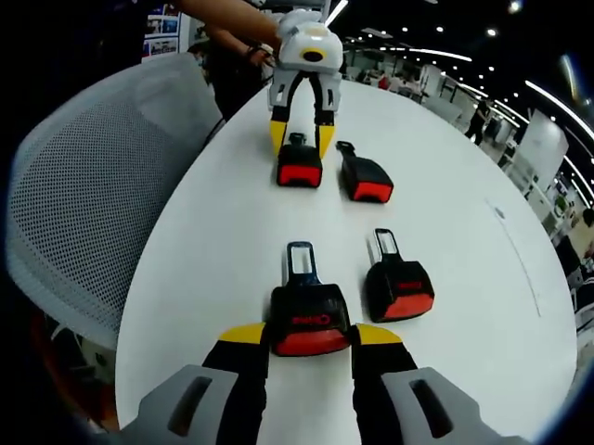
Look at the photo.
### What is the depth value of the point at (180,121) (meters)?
Around 0.244 meters.

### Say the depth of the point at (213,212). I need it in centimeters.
Around 19.0 centimeters.

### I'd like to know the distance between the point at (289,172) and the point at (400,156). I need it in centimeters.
Around 25.0 centimeters.

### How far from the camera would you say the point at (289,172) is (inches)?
Around 8.3 inches.

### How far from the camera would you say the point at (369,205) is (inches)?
Around 8.7 inches.

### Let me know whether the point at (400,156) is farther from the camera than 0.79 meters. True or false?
False.

